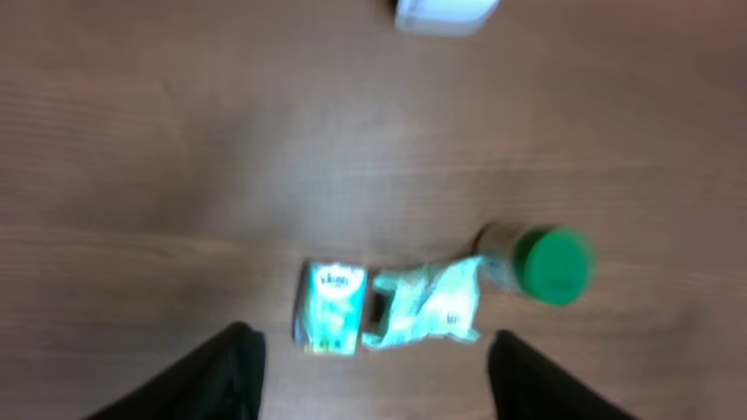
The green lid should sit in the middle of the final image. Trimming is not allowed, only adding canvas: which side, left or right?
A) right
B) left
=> A
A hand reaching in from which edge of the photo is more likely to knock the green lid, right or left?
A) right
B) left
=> A
